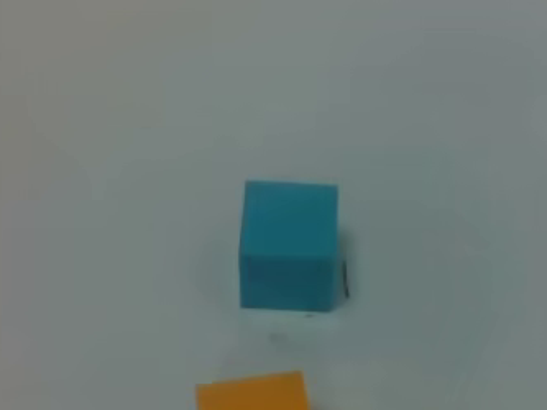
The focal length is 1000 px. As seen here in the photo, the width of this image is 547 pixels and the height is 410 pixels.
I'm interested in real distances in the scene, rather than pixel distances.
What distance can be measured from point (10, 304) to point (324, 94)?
0.196 meters

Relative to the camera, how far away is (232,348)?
0.429m

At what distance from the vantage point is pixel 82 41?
552 mm

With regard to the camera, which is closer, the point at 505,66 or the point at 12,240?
the point at 12,240

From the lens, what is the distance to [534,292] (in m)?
0.451

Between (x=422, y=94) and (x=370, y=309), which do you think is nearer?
(x=370, y=309)

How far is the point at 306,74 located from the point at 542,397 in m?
0.219

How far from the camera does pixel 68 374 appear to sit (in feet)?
1.375

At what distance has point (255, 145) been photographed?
1.662 ft

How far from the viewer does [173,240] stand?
0.466m

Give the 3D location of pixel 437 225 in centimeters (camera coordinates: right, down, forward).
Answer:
(7.8, 1.0, 47.6)

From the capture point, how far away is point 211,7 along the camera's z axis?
1.883ft

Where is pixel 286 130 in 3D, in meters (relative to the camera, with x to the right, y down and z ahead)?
(0.007, -0.038, 0.514)

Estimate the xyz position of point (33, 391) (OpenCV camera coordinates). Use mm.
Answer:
(-98, 77, 413)

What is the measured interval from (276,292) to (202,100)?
5.40 inches

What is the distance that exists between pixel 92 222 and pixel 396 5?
22.4 centimetres

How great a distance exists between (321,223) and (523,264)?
0.347 feet

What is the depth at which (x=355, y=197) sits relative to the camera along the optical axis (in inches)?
19.13

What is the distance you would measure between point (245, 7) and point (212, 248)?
0.565 feet

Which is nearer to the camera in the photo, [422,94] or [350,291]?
[350,291]

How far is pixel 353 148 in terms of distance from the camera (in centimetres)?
50.7
